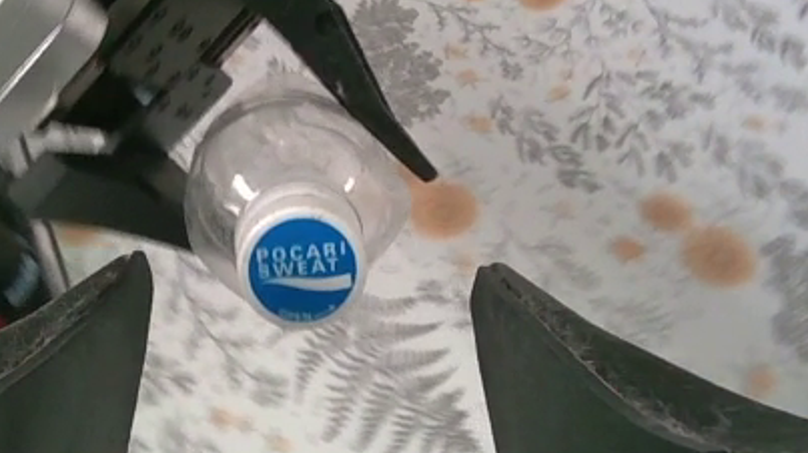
Q1. Is advancing the gripper 9.8 mm enough to take its fingertips past the cap @ <299, 233>? Yes or no?
A1. no

Q2. Is the bottle within reach for the gripper fingertips if they can only go 20 mm in a straight line? Yes or no?
A2. no

